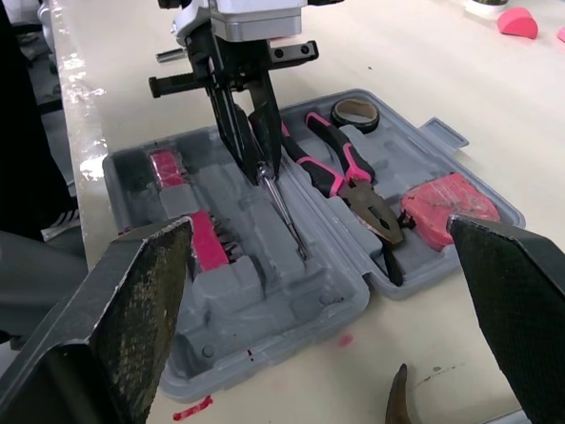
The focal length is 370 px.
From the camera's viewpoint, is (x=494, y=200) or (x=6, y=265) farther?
(x=6, y=265)

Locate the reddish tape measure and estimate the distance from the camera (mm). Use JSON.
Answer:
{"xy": [447, 207], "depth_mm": 252}

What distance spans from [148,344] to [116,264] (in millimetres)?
17

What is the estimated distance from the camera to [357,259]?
0.225m

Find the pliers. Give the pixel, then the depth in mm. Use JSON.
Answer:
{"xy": [347, 172], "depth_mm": 280}

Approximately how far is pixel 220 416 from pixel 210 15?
8.13 inches

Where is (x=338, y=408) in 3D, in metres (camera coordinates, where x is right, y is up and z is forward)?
(0.027, -0.095, 0.183)

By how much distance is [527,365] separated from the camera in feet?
0.229

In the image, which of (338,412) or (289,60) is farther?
(289,60)

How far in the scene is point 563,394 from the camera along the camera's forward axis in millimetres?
61

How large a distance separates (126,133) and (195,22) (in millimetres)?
155

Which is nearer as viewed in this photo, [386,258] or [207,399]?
[207,399]

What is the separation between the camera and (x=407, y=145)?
31.5 cm

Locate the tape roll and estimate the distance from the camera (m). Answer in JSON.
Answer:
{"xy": [356, 113], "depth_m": 0.345}

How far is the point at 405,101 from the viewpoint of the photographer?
0.381 m

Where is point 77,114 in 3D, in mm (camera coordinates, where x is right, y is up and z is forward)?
(-198, 94, 361)

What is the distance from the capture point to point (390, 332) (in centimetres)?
21.1

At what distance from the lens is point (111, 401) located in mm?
60

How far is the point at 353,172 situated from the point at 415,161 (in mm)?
63

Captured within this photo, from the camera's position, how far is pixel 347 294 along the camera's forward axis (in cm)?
21.5
